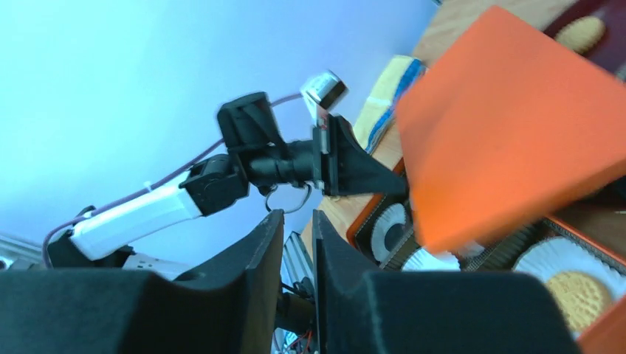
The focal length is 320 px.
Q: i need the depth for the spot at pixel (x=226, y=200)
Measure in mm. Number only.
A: 421
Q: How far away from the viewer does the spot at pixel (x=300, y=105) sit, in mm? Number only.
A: 797
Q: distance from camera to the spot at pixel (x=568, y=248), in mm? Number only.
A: 275
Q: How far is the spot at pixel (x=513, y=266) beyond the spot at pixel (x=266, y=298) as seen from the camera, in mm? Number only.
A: 227
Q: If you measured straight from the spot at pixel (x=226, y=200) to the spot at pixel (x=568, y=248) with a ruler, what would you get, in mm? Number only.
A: 368
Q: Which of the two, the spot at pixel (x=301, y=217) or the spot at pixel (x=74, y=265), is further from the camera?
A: spot at pixel (x=301, y=217)
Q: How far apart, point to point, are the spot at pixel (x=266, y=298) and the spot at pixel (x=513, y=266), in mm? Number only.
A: 319
